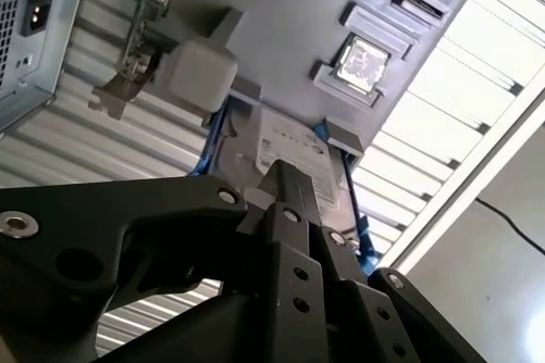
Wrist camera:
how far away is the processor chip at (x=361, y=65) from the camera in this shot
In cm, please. 33.0
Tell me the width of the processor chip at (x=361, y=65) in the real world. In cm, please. 3.6
